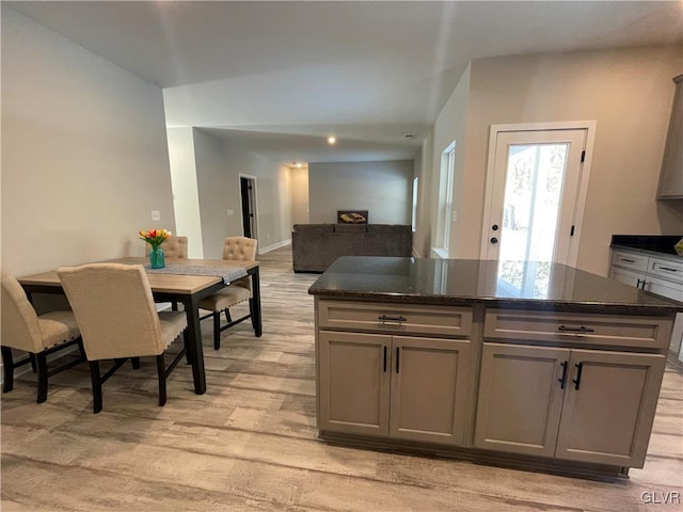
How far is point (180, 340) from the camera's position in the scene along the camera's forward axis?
9.47ft

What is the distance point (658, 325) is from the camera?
1.17m

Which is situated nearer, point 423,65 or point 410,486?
point 410,486

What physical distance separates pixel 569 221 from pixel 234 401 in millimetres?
3403

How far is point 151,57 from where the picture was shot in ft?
8.89

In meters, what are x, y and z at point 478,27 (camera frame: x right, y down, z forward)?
(1.06, -1.77, 2.21)

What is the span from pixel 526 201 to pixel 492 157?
58 cm

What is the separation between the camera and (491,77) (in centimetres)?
273

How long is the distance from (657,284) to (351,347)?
2.82 metres

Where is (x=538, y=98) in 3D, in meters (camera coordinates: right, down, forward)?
(1.86, -1.49, 2.70)

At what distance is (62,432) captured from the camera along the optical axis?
5.43ft

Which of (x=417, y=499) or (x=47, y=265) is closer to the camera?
(x=417, y=499)

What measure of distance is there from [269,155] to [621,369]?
792 cm

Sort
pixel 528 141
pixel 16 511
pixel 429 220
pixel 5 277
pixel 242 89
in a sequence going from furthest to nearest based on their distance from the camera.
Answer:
pixel 429 220, pixel 242 89, pixel 528 141, pixel 5 277, pixel 16 511

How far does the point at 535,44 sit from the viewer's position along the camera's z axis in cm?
246

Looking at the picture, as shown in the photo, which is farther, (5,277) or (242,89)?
(242,89)

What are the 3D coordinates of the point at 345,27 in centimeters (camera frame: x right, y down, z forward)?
(3, -178, 222)

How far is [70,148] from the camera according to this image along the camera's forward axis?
248 cm

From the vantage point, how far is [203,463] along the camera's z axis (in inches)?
57.4

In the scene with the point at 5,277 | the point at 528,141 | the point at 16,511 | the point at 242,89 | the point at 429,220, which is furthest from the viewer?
the point at 429,220

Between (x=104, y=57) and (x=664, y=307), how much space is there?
4.43 m

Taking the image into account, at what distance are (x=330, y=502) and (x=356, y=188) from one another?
27.2ft

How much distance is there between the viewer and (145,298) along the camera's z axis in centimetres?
166
